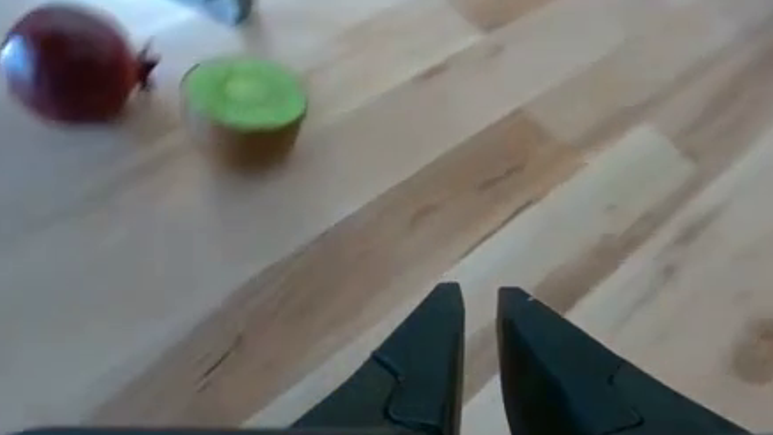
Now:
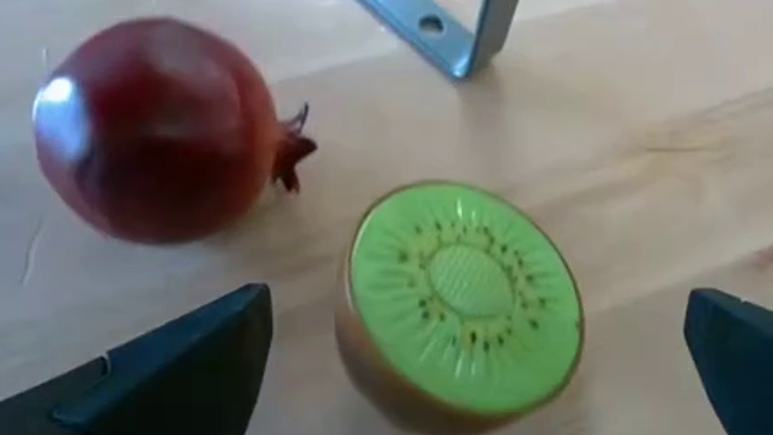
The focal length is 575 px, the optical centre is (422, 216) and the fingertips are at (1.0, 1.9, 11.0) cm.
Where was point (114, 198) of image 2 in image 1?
[56, 94]
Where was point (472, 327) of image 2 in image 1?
[255, 103]
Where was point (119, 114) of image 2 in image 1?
[50, 49]
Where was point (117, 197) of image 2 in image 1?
[57, 92]
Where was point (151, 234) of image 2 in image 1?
[78, 114]
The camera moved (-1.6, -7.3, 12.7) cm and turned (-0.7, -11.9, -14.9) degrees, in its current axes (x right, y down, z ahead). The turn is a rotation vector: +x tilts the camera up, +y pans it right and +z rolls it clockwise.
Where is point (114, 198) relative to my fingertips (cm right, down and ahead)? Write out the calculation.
Same point in image 1: (56, 94)
Lens distortion: small
Corrected for the turn = (56, 94) rotated by (0.7, 11.9, 14.9) degrees = (243, 31)
Disparity in y = 31 − 198 = -167 px
Pixels from centre = 31 − 216 = -185 px
Depth = (focal length × move down − pixels from centre × move ahead) ÷ disparity = (575 × (-7.3) − (-185) × 12.7) ÷ (-167) = (-4197.5 − (-2349.5)) ÷ (-167) = -1848 ÷ (-167) = 11.1 cm
Right of the camera = (x − centre x) × depth ÷ focal length = (114 − 422) × 11.1 ÷ 575 = -5.9 cm
Down from the camera = (y − centre y) × depth ÷ focal length = (198 − 216) × 11.1 ÷ 575 = -0.3 cm
Offset = (right, down, depth) − fingertips = (-5.9, -0.3, 11.1) − (1.0, 1.9, 11.0) = (-6.9, -2.2, 0.1) cm
If I closed now, would that point be between the fingertips? no
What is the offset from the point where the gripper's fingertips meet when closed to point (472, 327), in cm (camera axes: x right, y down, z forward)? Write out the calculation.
Same point in image 1: (255, 103)
Lens distortion: small
Corrected for the turn = (255, 103) rotated by (0.7, 11.9, 14.9) degrees = (411, 77)
Disparity in y = 77 − 327 = -250 px
Pixels from centre = 77 − 216 = -139 px
Depth = (focal length × move down − pixels from centre × move ahead) ÷ disparity = (575 × (-7.3) − (-139) × 12.7) ÷ (-250) = (-4197.5 − (-1765.3)) ÷ (-250) = -2432.2 ÷ (-250) = 9.7 cm
Right of the camera = (x − centre x) × depth ÷ focal length = (472 − 422) × 9.7 ÷ 575 = 0.8 cm
Down from the camera = (y − centre y) × depth ÷ focal length = (327 − 216) × 9.7 ÷ 575 = 1.9 cm
Offset = (right, down, depth) − fingertips = (0.8, 1.9, 9.7) − (1.0, 1.9, 11.0) = (-0.2, 0.0, -1.3) cm
If I closed now, would that point be between the fingertips? yes
